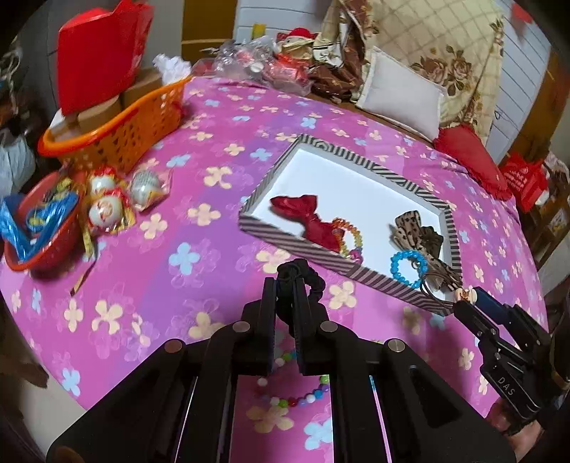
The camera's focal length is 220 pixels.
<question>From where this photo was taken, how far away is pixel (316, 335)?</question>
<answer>7.2 cm</answer>
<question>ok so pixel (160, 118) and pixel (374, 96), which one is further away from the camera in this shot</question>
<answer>Pixel (374, 96)</answer>
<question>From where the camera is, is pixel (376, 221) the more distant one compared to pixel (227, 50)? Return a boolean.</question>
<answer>False</answer>
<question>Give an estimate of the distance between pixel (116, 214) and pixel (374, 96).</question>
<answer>96.0 cm</answer>
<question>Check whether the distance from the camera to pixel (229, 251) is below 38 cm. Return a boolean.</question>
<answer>True</answer>
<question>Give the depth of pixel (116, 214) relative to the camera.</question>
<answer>23.3 cm</answer>
